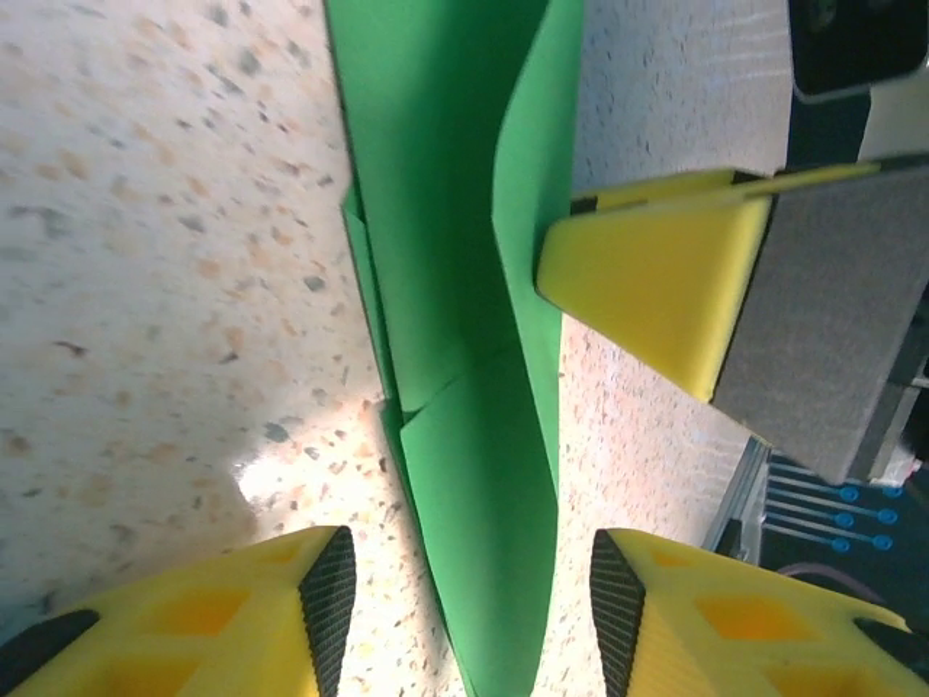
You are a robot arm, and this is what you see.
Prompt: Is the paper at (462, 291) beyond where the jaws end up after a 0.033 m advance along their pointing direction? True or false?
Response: True

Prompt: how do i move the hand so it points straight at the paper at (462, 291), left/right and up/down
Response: 0.003 m to the left, 0.026 m up

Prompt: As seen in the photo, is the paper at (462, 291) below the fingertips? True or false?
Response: False

